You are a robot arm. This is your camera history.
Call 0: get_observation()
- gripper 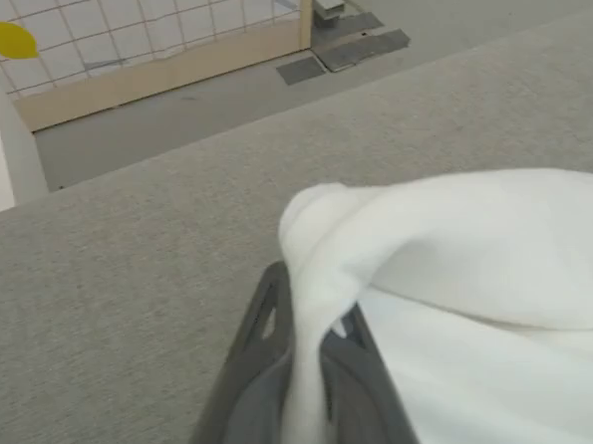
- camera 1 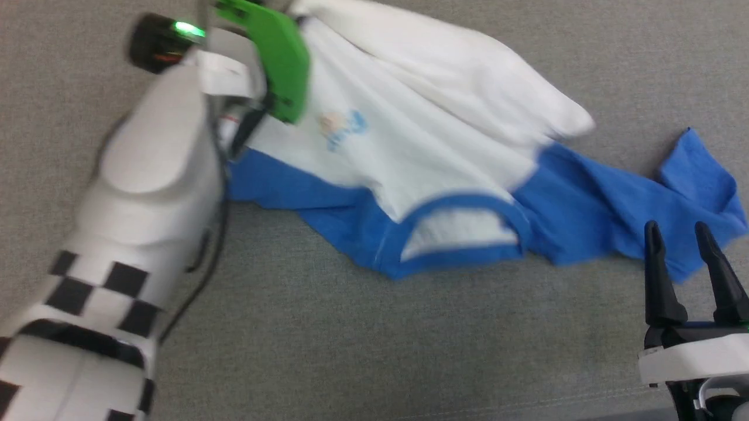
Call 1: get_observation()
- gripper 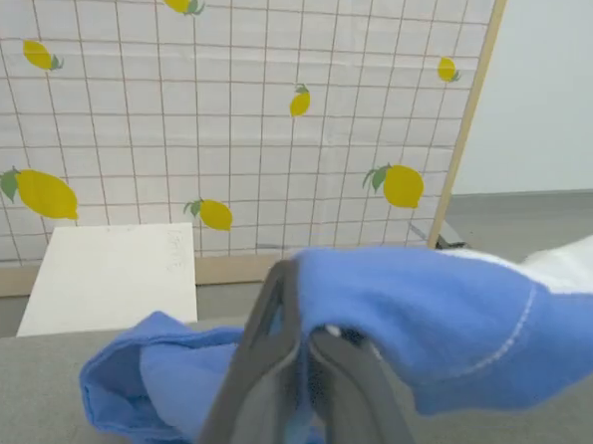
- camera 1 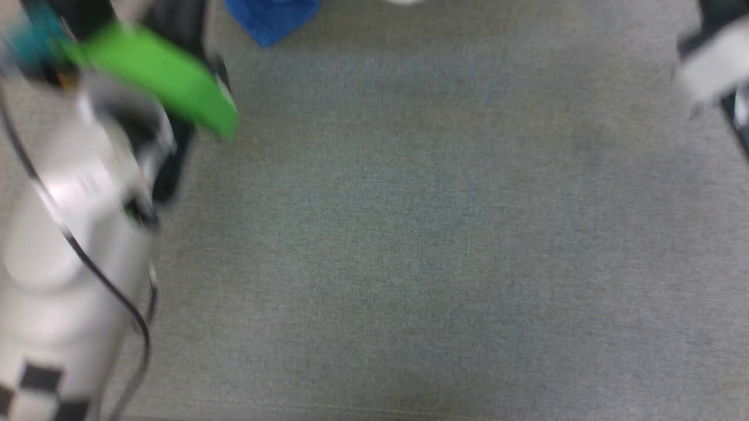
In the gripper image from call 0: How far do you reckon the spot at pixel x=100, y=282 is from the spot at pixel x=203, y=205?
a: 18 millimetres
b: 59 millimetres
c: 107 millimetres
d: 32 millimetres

b: 59 millimetres

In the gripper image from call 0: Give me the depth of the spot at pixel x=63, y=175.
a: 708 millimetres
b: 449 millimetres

a: 708 millimetres

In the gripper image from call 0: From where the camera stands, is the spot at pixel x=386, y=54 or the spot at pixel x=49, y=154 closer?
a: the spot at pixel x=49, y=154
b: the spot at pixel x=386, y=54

a: the spot at pixel x=49, y=154

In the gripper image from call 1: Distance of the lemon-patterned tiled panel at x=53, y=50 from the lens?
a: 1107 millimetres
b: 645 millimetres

b: 645 millimetres

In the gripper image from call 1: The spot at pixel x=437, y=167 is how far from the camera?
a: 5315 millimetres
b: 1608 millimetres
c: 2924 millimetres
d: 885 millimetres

d: 885 millimetres

